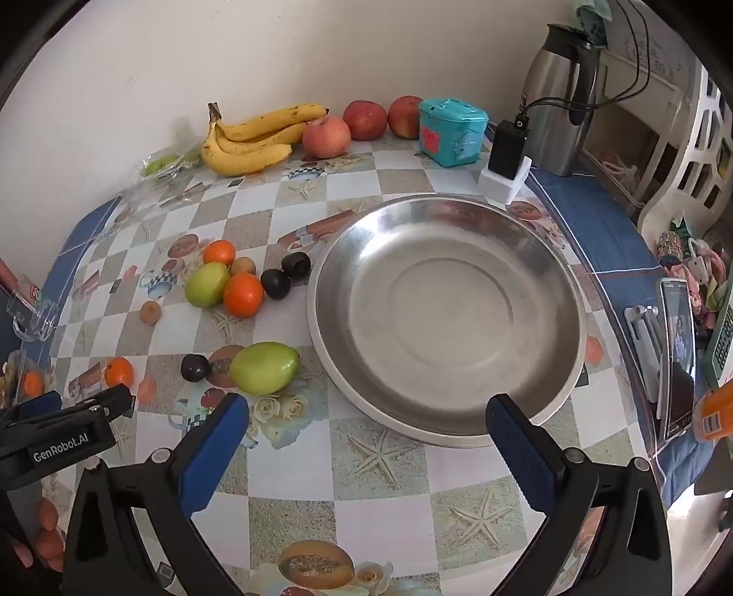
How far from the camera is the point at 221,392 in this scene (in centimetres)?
20.7

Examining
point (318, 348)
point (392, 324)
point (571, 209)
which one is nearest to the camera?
point (318, 348)

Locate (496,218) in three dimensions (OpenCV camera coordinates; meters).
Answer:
(0.132, -0.097, 0.249)

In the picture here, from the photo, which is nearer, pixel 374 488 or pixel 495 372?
pixel 374 488

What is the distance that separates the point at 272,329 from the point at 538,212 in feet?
1.11

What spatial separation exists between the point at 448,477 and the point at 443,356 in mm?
93

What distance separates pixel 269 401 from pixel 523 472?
18.3 centimetres

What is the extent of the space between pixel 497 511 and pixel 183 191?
0.59 m

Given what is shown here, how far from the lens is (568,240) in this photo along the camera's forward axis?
266mm

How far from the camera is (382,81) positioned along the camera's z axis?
14.65 inches

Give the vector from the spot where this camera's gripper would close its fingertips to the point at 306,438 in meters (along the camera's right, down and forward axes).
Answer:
(-0.043, 0.052, 0.057)

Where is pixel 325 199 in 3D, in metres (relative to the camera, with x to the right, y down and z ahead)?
(-0.047, -0.138, 0.314)

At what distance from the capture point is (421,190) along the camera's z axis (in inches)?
12.36

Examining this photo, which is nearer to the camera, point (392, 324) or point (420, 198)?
point (392, 324)

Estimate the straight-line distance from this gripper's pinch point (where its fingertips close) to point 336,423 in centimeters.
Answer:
7.8

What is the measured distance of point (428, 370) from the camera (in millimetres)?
207

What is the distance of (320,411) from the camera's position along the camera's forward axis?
19.7cm

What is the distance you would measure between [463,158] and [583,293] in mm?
241

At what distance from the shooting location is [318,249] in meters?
0.28

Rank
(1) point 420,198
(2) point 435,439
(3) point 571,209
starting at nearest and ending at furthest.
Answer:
(2) point 435,439
(1) point 420,198
(3) point 571,209

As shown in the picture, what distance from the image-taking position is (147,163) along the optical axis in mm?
404

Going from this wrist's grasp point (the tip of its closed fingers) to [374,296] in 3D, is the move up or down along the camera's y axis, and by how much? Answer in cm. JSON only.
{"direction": "up", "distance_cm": 5.2}

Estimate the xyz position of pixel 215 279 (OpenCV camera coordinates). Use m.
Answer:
(-0.136, -0.032, 0.229)

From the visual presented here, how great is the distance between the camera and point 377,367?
20.9cm

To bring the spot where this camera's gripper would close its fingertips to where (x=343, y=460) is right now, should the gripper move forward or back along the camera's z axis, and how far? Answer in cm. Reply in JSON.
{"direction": "forward", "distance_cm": 4.8}

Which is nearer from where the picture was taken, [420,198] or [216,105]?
[420,198]

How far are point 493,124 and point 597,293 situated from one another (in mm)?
398
